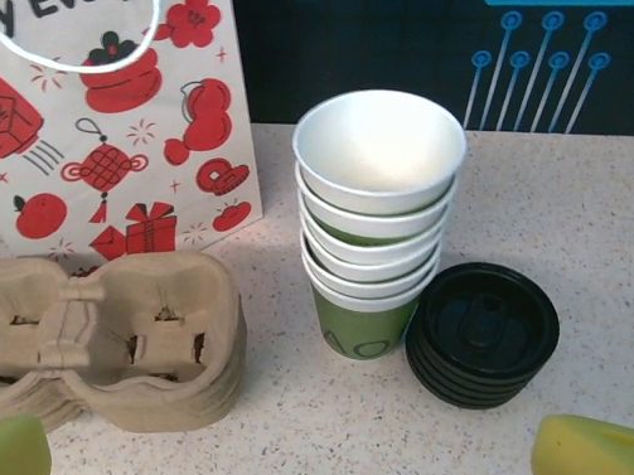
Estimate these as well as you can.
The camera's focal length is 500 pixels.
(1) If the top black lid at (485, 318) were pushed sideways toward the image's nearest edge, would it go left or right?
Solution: Right.
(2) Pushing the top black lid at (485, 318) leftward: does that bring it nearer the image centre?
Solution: Yes.
